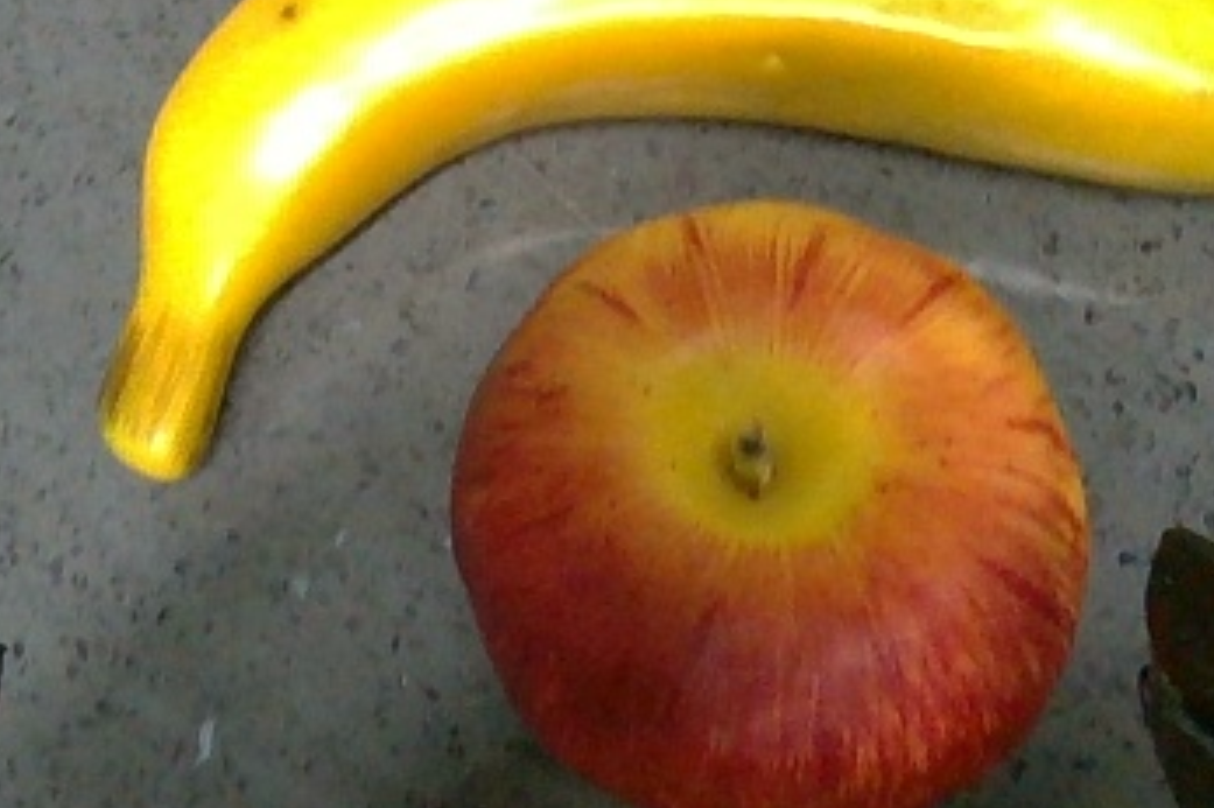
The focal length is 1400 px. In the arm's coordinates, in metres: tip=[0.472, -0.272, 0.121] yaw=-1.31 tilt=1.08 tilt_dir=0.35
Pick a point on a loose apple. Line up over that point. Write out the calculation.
Loose apple: at (767, 522)
Where the gripper would land: (556, 700)
Error right in the picture ≈ 0.022 m
Error up in the picture ≈ 0.015 m
Picture right, in the arm's axes = (cos(yaw), sin(yaw)) = (cos(-1.31), sin(-1.31)) = (0.258, -0.966)
Picture up, in the arm's axes = (-sin(yaw), cos(yaw)) = (0.966, 0.258)
Move = error right × picture right + error up × picture up = 0.022 × (0.258, -0.966) + 0.015 × (0.966, 0.258) = (0.020, -0.017) m
Goal = tip + move = (0.472, -0.272) + (0.020, -0.017) = (0.492, -0.289) m
Distance to move = √(0.020² + (-0.017)²) = 0.026 m
Already lined up (within 0.02 m)? 0.026 ≥ 0.02, so no
